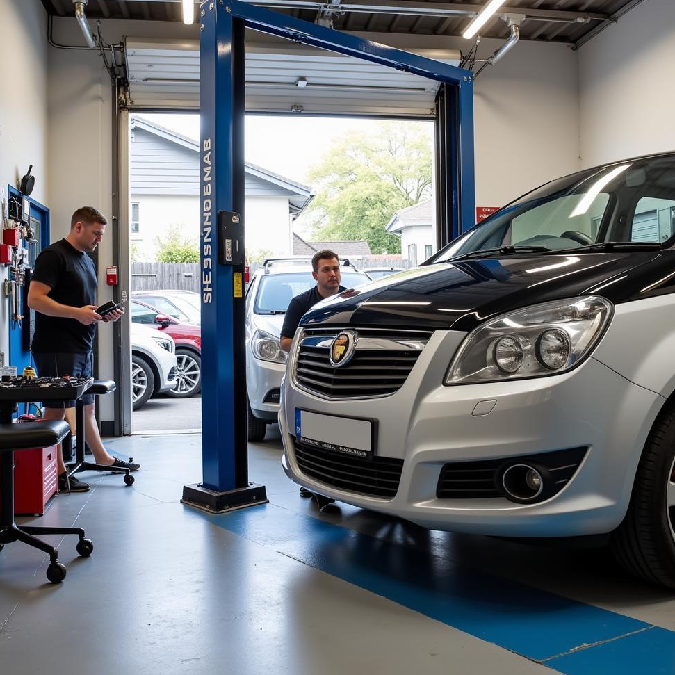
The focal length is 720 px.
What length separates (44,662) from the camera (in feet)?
6.47

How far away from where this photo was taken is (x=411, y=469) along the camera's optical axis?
221cm

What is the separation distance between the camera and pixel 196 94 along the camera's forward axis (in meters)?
6.65

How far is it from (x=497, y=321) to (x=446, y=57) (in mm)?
5240

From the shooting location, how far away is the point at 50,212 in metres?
6.17

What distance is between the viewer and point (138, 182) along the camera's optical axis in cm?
1941

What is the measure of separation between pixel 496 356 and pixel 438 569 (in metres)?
0.93

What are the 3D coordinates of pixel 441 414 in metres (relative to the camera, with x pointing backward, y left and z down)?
(-2.15, -0.31, 0.23)

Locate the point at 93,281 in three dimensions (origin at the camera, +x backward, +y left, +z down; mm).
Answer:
(-4549, 1539, -351)

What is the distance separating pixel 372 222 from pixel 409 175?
317 cm

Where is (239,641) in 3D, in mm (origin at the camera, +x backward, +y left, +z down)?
(-2081, 282, 874)

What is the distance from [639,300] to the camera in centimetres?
216

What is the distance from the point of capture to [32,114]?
5.59 meters

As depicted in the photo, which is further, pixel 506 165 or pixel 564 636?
pixel 506 165

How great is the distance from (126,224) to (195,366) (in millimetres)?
3468

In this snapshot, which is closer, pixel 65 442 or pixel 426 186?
pixel 65 442

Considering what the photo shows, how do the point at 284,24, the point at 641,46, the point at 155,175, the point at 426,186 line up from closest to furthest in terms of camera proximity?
1. the point at 284,24
2. the point at 641,46
3. the point at 155,175
4. the point at 426,186

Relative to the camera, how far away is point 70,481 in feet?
13.8

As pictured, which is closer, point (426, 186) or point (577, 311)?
point (577, 311)

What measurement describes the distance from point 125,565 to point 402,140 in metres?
37.7

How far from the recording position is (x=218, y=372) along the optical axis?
11.9ft

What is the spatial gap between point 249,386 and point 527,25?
181 inches

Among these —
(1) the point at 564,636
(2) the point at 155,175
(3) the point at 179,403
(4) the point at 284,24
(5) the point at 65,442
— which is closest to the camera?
(1) the point at 564,636
